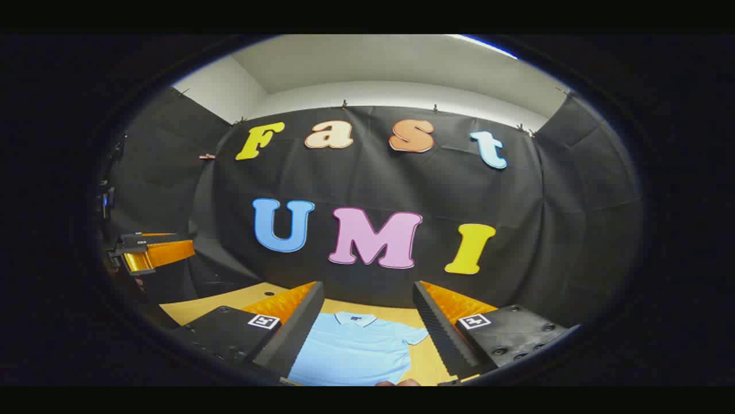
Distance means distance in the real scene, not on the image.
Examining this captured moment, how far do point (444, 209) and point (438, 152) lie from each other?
28.9cm

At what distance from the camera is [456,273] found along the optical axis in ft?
2.380

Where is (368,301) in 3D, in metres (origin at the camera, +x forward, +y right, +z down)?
(0.777, 0.002, 0.453)

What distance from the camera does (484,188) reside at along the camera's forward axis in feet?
2.181

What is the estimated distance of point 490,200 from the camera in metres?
0.668

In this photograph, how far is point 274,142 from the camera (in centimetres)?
69.0

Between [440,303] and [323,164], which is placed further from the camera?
[323,164]

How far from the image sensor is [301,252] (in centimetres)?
75.0

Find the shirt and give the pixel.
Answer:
(350, 350)

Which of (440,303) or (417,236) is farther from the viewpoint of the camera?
(417,236)

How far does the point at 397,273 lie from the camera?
0.744 m

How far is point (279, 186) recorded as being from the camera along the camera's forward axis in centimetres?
71.1

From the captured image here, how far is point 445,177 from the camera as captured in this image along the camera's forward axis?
26.55 inches

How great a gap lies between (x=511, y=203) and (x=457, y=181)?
37.1 centimetres

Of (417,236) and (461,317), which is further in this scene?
(417,236)

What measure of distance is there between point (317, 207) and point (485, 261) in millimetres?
869

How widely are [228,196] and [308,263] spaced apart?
1.960ft

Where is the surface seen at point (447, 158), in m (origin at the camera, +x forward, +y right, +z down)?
(0.664, 0.354, -0.314)
